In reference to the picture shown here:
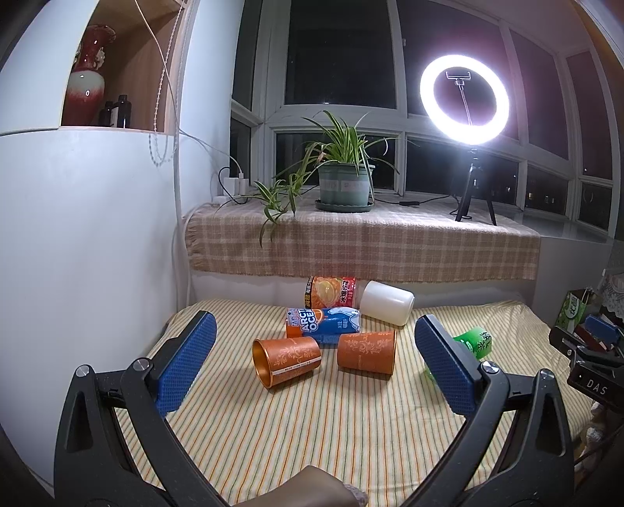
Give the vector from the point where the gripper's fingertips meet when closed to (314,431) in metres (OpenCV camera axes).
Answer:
(0.001, 0.187, 0.096)

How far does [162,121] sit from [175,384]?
0.554 m

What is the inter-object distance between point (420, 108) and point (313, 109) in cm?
56.3

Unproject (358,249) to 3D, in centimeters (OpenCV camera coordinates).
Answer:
(9.2, 0.5, 48.8)

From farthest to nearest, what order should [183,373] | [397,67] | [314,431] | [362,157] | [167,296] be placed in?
[397,67] → [362,157] → [167,296] → [314,431] → [183,373]

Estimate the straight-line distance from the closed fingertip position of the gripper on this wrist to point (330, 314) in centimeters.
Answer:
26.1

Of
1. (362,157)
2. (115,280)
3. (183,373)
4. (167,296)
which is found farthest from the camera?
(362,157)

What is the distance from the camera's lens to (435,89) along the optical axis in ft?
1.545

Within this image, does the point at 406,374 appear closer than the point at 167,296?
Yes

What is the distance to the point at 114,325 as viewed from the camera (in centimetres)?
29.2

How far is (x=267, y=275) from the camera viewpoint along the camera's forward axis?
0.526 meters

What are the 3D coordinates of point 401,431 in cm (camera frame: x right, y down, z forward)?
(10.8, 22.7, 21.6)

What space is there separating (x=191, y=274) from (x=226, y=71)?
644 mm

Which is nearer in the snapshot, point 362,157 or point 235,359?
point 235,359

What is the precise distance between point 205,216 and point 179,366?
48.7cm

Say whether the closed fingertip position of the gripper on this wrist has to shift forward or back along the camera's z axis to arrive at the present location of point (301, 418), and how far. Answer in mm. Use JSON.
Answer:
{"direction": "forward", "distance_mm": 115}

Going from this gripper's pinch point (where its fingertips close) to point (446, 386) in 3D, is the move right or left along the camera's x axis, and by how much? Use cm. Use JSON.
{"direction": "right", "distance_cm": 5.1}

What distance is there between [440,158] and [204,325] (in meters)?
1.356

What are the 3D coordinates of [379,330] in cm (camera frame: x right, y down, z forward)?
(12.6, 15.9, 42.8)

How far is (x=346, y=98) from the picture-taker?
3.459 feet

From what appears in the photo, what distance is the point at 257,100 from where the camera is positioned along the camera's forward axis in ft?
3.361

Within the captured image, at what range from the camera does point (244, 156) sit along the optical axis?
1049 mm

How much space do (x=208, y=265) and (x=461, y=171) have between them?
4.342ft

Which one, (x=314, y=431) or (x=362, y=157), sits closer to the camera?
(x=314, y=431)

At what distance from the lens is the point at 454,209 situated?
2.406 feet

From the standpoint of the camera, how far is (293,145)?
116.8 centimetres

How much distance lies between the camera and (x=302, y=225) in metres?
0.483
